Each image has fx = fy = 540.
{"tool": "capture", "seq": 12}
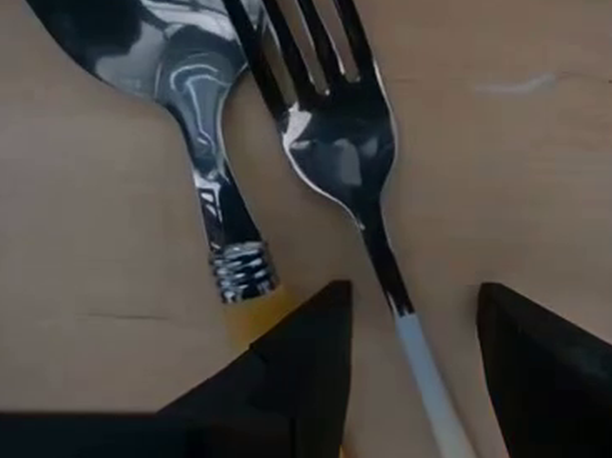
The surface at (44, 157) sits 11 centimeters from the camera.
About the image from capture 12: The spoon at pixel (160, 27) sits 10 centimeters from the camera.
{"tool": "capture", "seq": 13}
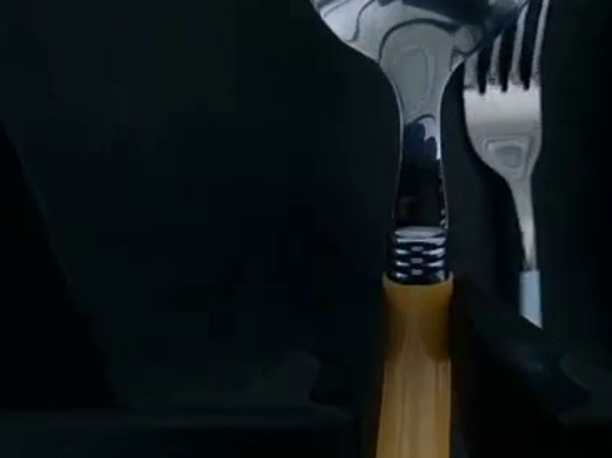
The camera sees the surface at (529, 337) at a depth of 8 centimeters.
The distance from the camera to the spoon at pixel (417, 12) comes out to 9 centimeters.
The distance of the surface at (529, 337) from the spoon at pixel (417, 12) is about 6 centimeters.
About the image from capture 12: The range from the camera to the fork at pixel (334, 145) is 10 centimeters.
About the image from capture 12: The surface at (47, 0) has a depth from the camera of 10 centimeters.
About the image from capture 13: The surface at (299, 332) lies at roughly 15 centimeters from the camera.
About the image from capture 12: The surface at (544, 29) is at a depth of 9 centimeters.
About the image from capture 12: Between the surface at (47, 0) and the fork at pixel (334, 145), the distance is 6 centimeters.
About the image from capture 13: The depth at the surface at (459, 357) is 9 centimeters.
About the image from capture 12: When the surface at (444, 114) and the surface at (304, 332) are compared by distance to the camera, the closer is the surface at (304, 332).
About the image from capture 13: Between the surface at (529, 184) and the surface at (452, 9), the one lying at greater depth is the surface at (529, 184).
